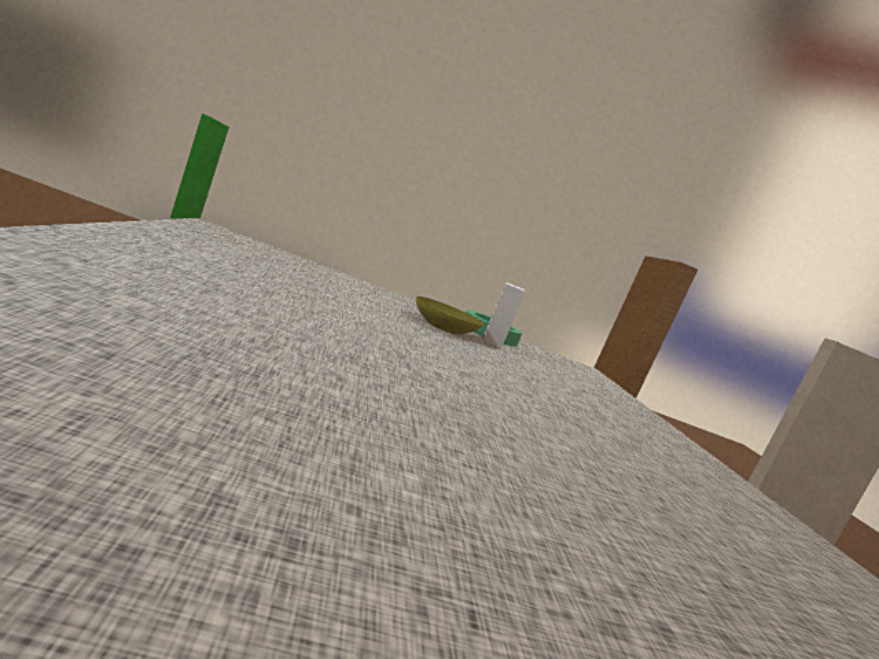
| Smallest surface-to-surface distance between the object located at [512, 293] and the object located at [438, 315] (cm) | 1cm |
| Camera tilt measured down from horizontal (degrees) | 9° |
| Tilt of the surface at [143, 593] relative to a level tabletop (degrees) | 0° |
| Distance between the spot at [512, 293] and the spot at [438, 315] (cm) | 13cm |
